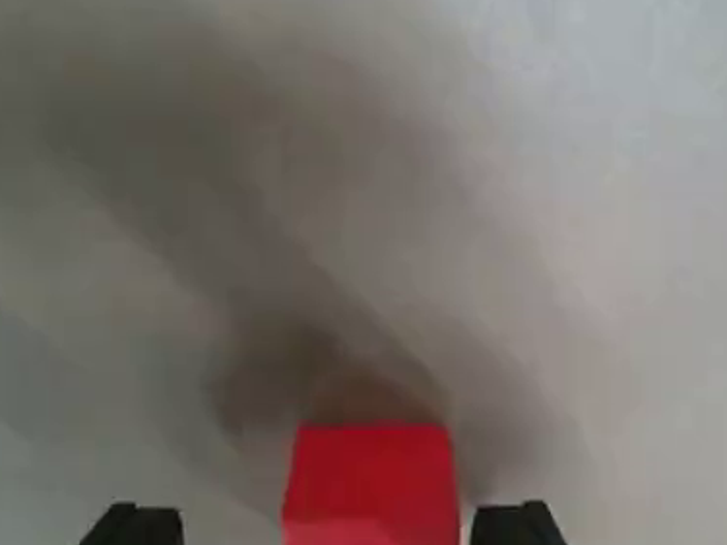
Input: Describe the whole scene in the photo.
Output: A bright red block sits at the bottom of the view, between two dark gripper tips. The rest of the view is a plain pale greyish surface with soft, blurry shadows across it.
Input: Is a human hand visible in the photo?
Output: No, there isn't one.
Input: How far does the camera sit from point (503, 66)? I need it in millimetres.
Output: ~146 mm
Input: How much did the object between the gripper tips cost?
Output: The photo can't tell us what it cost.
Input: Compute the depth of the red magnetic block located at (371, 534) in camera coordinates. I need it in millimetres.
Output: ~141 mm
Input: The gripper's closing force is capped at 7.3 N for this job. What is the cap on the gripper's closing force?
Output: The closing force is capped at 7.3 N.
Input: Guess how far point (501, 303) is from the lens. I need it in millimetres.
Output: ~163 mm
